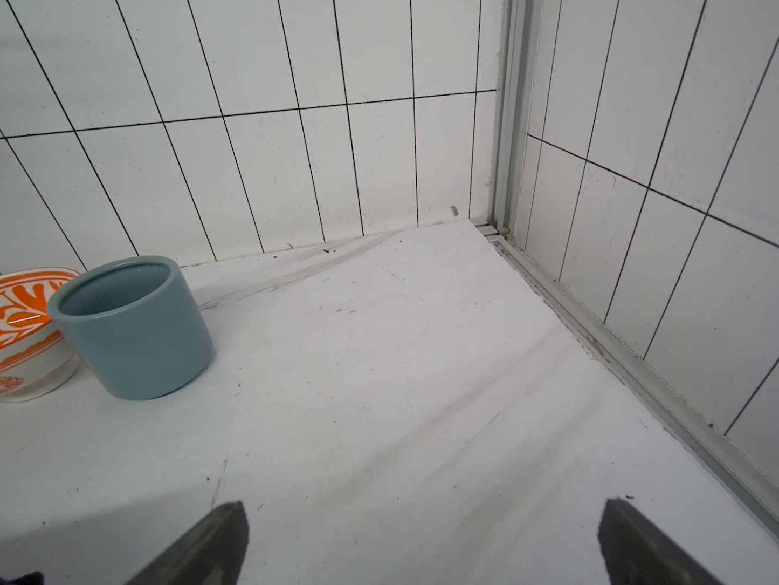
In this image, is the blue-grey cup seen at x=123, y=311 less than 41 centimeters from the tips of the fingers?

Yes

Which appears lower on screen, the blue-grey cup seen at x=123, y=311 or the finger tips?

The finger tips

